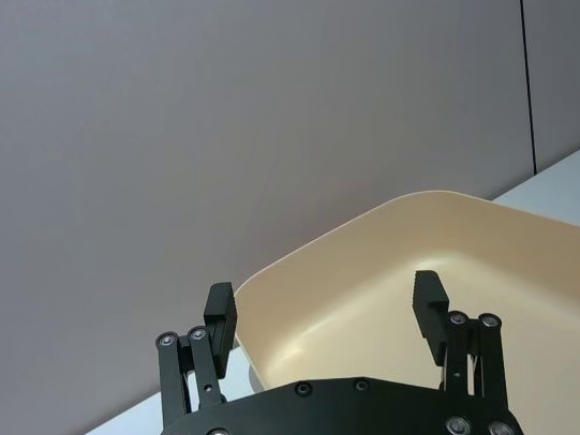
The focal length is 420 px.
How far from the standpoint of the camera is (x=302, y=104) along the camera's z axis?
0.385m

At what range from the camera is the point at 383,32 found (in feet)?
1.313

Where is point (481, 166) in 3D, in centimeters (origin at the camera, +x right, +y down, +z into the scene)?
(24.0, -6.4, 51.7)

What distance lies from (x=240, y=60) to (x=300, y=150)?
0.098 m

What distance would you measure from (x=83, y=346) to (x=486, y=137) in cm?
48.4

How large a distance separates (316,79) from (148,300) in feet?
0.813

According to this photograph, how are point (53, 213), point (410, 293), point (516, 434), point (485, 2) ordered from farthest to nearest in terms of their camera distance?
point (485, 2), point (410, 293), point (53, 213), point (516, 434)

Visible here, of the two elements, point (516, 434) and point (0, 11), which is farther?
point (0, 11)

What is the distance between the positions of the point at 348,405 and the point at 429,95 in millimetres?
401

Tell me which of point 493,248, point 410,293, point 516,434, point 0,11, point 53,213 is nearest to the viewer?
point 516,434

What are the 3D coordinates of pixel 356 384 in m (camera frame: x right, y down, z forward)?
(0.019, 0.049, 0.124)

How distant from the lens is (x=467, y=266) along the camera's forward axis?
1.346ft

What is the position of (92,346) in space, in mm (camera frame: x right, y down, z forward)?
(-166, 109, 363)

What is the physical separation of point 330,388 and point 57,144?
10.93 inches

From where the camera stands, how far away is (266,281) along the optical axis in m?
0.382

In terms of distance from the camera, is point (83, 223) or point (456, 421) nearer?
point (456, 421)

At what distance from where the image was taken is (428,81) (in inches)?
17.41

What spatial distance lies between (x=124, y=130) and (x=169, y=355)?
0.734 feet

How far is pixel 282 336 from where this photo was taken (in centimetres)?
39.2

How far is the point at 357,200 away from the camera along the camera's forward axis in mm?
444

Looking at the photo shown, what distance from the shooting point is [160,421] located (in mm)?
369

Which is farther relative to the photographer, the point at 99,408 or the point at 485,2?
the point at 485,2

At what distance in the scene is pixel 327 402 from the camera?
12.0 cm
